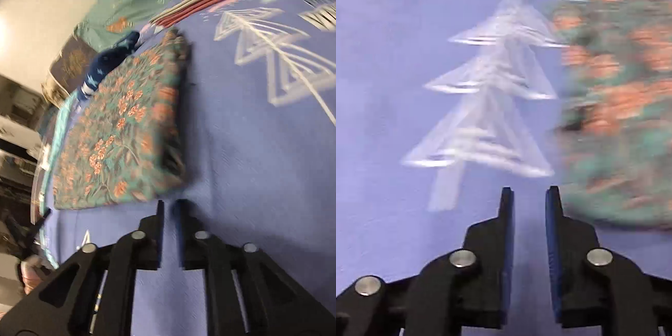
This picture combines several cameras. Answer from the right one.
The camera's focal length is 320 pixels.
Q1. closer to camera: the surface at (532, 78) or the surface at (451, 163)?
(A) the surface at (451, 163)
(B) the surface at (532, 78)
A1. A

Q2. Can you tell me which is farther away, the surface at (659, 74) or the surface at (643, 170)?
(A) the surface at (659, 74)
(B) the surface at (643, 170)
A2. A

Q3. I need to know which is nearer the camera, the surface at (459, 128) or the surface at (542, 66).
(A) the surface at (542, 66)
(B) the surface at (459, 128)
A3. B

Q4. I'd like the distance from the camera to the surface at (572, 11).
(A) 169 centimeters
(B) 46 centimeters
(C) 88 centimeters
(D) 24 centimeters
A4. D

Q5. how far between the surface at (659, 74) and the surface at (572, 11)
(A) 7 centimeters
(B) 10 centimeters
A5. B

